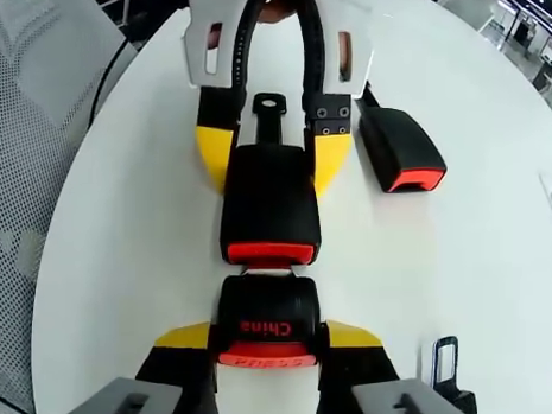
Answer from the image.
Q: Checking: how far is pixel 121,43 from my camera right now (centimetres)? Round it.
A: 25 centimetres.
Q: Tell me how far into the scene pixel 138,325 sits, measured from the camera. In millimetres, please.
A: 114 millimetres or so.
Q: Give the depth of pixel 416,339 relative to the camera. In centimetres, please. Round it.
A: The depth is 12 centimetres.
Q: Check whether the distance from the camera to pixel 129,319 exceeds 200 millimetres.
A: no
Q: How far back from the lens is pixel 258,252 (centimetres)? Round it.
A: Depth: 12 centimetres.
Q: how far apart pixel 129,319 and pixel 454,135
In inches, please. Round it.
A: Estimated: 13 inches.
